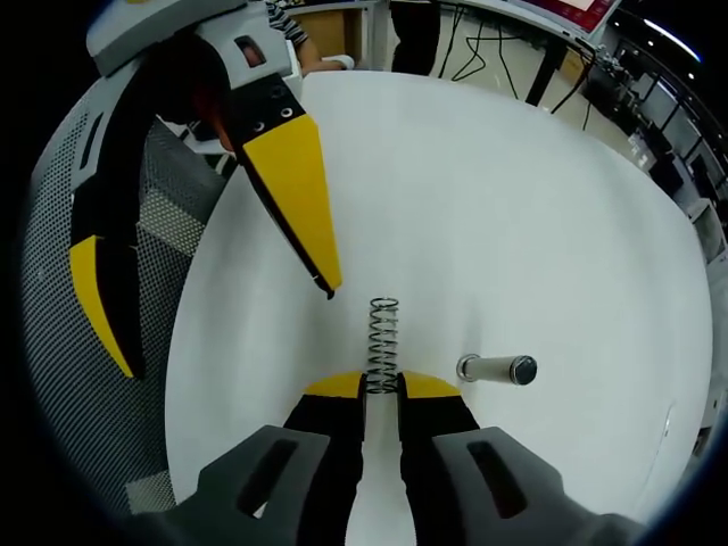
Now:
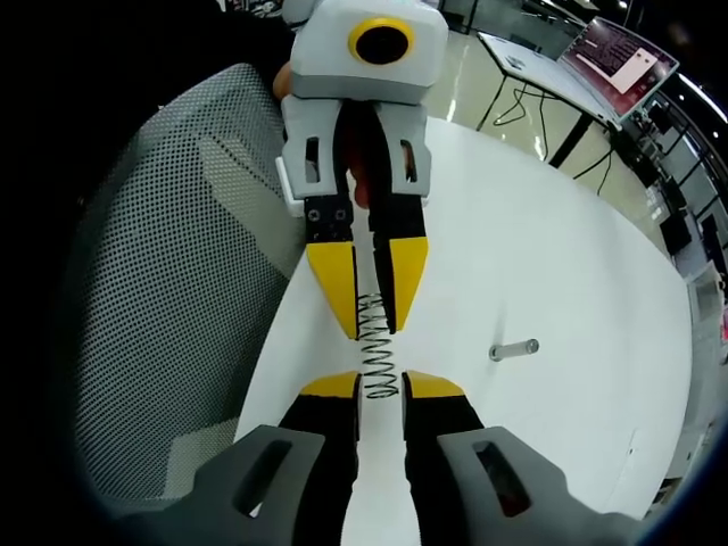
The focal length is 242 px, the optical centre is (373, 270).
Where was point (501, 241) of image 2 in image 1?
[459, 190]
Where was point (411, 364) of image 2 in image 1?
hidden
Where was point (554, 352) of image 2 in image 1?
[567, 343]
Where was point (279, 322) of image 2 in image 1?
[172, 350]
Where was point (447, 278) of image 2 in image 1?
[372, 258]
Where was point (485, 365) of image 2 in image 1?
hidden
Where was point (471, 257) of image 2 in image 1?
[411, 220]
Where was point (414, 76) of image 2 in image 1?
out of view
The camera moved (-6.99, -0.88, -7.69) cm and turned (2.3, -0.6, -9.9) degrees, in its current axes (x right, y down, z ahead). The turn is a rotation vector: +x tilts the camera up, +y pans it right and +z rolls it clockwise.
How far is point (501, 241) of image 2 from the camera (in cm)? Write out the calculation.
In image 1: (459, 190)
Lens distortion: too large to triangulate
Estimated depth ~ 24.9 cm
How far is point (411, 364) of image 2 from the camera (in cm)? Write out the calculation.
In image 1: hidden, so can't triangulate
Estimated depth ~ 19.2 cm
